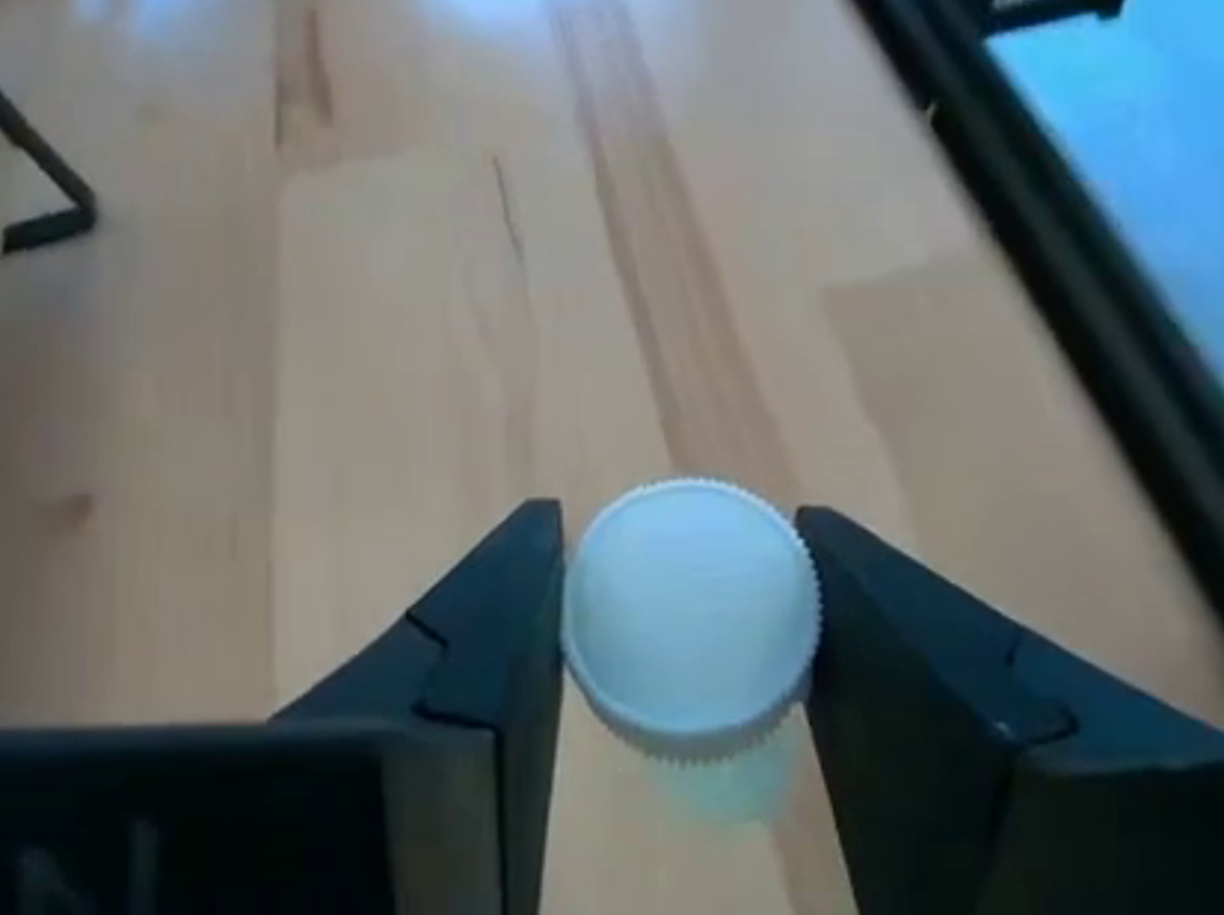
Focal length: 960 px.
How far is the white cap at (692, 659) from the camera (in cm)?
9.3
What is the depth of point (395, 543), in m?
0.22
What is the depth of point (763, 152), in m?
0.28
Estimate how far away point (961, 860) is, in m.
0.07
